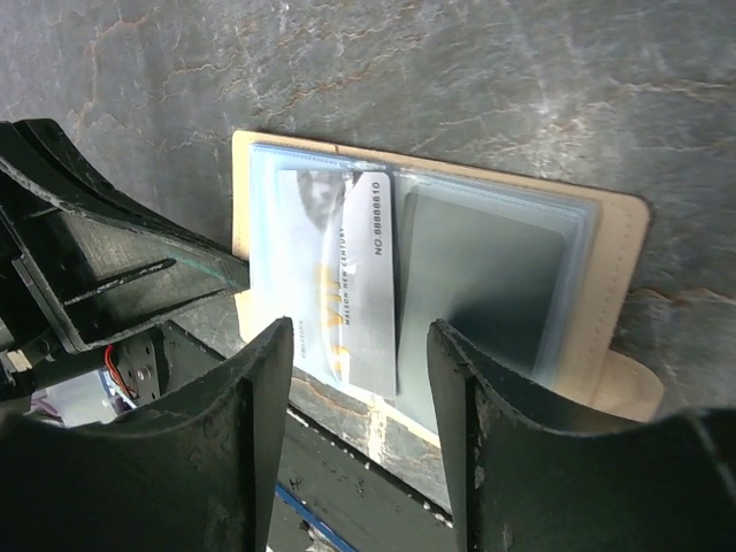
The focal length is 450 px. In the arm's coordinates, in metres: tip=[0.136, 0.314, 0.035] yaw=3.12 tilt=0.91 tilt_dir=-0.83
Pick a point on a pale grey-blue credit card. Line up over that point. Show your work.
Pale grey-blue credit card: at (344, 276)
Spot straight below the gripper: (397, 314)
Error right in the picture ≈ -0.022 m
Error up in the picture ≈ 0.011 m
Picture right, in the arm's axes = (cos(yaw), sin(yaw)) = (cos(3.12), sin(3.12)) = (-1.000, 0.022)
Picture up, in the arm's axes = (-sin(yaw), cos(yaw)) = (-0.022, -1.000)
Move = error right · picture right + error up · picture up = -0.022 · (-1.000, 0.022) + 0.011 · (-0.022, -1.000) = (0.022, -0.011) m
Goal = tip + move = (0.136, 0.314) + (0.022, -0.011) = (0.158, 0.303) m
Distance to move = √(0.022² + (-0.011)²) = 0.025 m
Lined up before the move (within 0.02 m)? 0.025 ≥ 0.02, so no
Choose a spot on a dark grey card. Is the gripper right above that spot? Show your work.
Dark grey card: at (476, 288)
Spot straight below the gripper: (397, 314)
Error right in the picture ≈ 0.030 m
Error up in the picture ≈ 0.015 m
Picture right, in the arm's axes = (cos(yaw), sin(yaw)) = (cos(3.12), sin(3.12)) = (-1.000, 0.022)
Picture up, in the arm's axes = (-sin(yaw), cos(yaw)) = (-0.022, -1.000)
Move = error right · picture right + error up · picture up = 0.030 · (-1.000, 0.022) + 0.015 · (-0.022, -1.000) = (-0.030, -0.014) m
Goal = tip + move = (0.136, 0.314) + (-0.030, -0.014) = (0.106, 0.300) m
Distance to move = √((-0.030)² + (-0.014)²) = 0.033 m
Lined up (within 0.02 m)? 0.033 ≥ 0.02, so no
